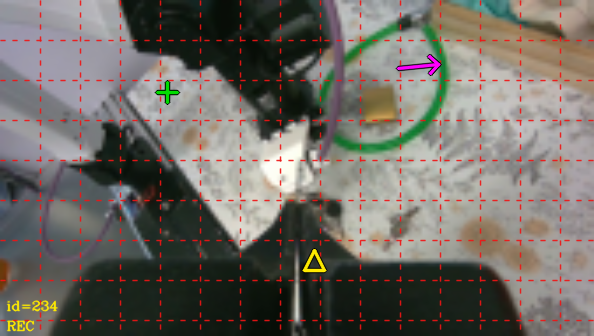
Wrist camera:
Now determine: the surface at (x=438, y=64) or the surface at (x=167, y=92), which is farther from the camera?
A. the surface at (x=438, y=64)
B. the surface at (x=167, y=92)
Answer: B. the surface at (x=167, y=92)
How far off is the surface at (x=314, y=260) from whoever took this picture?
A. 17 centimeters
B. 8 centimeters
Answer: B. 8 centimeters
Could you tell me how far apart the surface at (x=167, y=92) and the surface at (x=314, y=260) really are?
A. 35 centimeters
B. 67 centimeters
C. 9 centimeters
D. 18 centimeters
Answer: B. 67 centimeters
